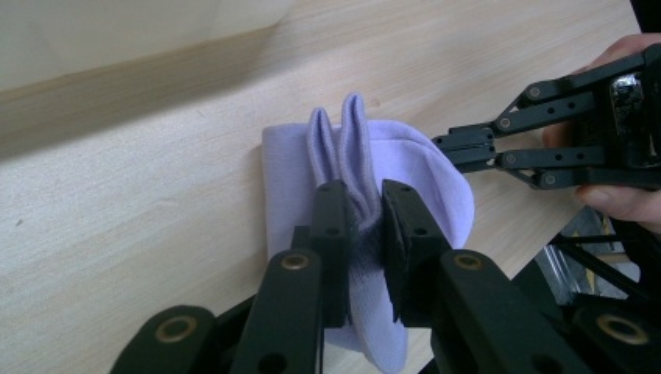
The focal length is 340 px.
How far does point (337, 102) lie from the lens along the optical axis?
7.51 inches

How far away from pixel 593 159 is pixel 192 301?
0.677 ft

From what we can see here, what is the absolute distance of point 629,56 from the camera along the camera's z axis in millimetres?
165

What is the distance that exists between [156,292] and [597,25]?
44.9 centimetres

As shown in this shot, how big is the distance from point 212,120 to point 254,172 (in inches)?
1.21

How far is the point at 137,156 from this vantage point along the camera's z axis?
0.143m

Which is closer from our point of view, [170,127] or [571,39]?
[170,127]

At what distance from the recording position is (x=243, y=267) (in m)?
0.157

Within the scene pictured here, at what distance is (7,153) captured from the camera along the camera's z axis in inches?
4.86

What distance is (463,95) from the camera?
0.784 feet

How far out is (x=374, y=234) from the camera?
3.91 inches

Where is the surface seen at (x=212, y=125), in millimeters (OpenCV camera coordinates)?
(-55, -29, 158)

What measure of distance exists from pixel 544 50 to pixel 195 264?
1.063ft

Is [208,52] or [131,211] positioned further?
[208,52]

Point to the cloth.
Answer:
[421, 164]

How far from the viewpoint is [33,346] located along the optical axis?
0.121 metres

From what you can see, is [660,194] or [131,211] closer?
[131,211]

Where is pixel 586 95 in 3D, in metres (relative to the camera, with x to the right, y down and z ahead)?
(0.135, -0.048, 0.176)
